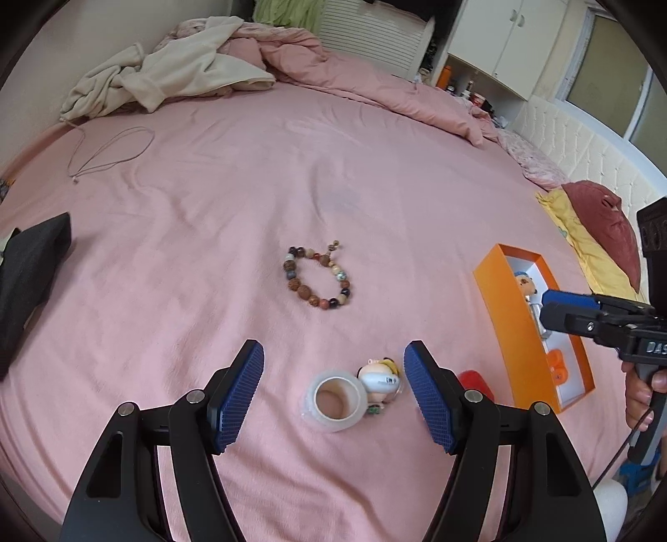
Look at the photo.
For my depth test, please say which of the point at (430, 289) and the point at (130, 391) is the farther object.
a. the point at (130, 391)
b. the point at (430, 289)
b
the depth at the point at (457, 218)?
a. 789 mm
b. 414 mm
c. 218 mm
b
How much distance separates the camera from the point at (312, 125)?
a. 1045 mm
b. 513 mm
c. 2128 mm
b
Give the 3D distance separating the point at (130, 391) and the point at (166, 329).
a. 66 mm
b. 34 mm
a
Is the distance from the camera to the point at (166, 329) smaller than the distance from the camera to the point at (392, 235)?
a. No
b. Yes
b
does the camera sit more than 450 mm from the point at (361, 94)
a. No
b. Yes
b
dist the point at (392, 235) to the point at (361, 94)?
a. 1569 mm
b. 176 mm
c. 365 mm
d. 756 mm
d
